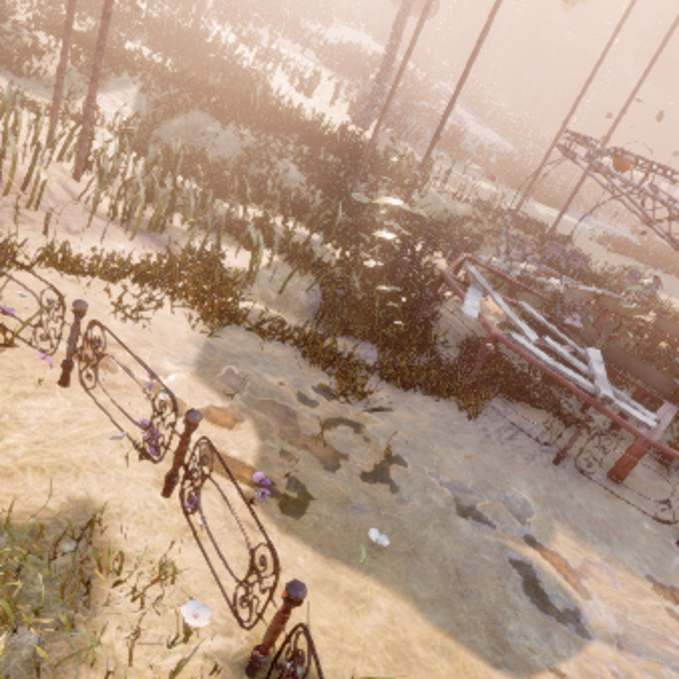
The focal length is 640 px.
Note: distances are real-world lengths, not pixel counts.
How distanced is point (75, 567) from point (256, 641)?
152 centimetres

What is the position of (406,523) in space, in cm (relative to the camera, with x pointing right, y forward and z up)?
(75, 722, -212)

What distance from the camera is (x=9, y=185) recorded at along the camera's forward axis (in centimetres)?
1052

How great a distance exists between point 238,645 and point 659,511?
8.41 metres

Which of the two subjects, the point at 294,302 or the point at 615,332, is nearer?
the point at 294,302

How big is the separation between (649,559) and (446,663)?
4661 millimetres

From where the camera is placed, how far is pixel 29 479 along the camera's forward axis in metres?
5.36

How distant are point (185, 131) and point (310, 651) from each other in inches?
764

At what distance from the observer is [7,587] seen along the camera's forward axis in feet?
14.1

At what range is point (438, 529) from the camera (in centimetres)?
736

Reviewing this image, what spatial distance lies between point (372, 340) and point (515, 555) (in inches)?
201

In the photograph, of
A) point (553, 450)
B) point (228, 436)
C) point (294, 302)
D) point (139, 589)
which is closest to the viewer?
point (139, 589)

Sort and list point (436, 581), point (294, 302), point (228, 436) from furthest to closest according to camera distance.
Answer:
point (294, 302)
point (228, 436)
point (436, 581)

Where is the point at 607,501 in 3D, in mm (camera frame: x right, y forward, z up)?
(3974, 10004, -2510)

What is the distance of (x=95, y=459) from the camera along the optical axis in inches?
232

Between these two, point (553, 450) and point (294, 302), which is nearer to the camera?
point (553, 450)

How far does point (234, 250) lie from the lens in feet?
45.3

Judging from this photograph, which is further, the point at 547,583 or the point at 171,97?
the point at 171,97

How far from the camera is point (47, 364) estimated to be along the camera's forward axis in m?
6.55

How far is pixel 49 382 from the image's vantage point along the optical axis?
265 inches

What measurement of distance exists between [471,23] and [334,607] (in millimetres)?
93330

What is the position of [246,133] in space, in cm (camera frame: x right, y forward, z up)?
(-313, 2168, 637)

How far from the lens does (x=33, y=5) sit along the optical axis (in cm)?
2331
